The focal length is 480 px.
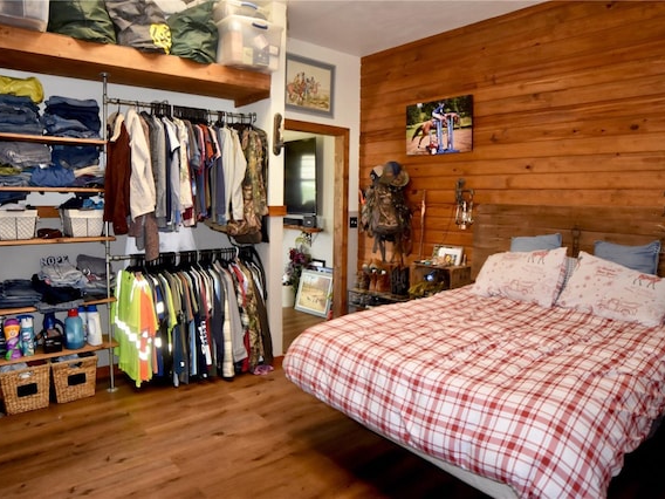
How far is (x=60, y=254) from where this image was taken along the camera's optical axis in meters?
3.34

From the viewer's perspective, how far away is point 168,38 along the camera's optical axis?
310 cm

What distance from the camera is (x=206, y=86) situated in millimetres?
3471

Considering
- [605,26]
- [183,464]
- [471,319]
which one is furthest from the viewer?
[605,26]

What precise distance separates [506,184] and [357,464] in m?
2.52

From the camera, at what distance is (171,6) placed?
10.8ft

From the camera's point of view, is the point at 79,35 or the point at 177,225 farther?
the point at 177,225

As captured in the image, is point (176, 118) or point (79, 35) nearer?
point (79, 35)

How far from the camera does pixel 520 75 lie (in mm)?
3813

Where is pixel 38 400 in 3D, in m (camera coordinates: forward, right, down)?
(2.97, -1.83, 0.94)

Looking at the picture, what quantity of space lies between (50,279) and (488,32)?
3777 mm

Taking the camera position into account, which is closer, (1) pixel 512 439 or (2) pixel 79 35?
(1) pixel 512 439

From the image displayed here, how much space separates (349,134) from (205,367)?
276 cm

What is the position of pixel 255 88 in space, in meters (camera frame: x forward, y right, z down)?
(3.53, -0.56, -1.18)

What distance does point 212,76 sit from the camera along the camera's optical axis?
331 centimetres

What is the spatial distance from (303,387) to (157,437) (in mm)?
891

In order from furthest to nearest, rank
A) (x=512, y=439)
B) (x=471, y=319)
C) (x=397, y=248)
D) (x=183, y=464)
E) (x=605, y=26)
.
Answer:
(x=397, y=248), (x=605, y=26), (x=471, y=319), (x=183, y=464), (x=512, y=439)

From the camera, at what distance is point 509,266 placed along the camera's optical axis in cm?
339

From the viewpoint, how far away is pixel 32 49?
264 centimetres

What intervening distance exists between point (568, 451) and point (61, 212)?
3.14 meters

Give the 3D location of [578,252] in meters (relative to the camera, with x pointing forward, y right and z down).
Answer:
(3.45, 1.73, 0.02)

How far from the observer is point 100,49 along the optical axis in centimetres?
287

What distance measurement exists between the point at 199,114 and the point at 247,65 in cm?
51
